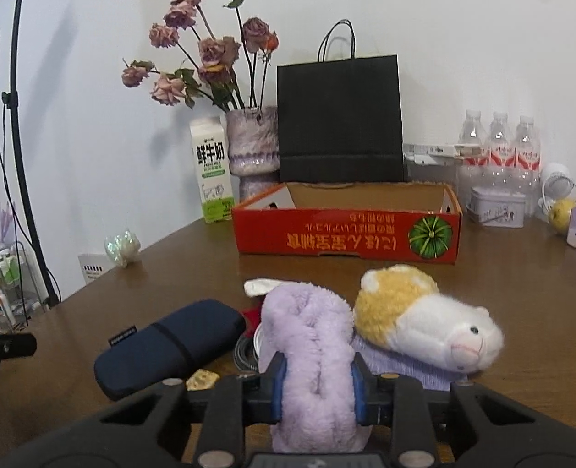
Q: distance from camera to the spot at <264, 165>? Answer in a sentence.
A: The distance between the lens and the spot at <264, 165> is 721 mm.
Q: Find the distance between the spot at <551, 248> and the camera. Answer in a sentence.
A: Along the camera's viewing axis, the spot at <551, 248> is 436 mm out.
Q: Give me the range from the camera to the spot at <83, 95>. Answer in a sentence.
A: The camera is separated from the spot at <83, 95> by 990 mm.
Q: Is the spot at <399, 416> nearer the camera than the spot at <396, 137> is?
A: Yes.
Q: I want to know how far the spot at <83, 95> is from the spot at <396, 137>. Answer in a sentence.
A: The distance of the spot at <83, 95> from the spot at <396, 137> is about 1066 mm.
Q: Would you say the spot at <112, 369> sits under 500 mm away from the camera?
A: Yes.
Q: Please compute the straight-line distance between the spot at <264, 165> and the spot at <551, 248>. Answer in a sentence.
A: The segment joining the spot at <264, 165> and the spot at <551, 248> has a length of 581 mm.
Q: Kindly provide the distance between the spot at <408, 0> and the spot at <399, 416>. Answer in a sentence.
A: The spot at <408, 0> and the spot at <399, 416> are 823 mm apart.
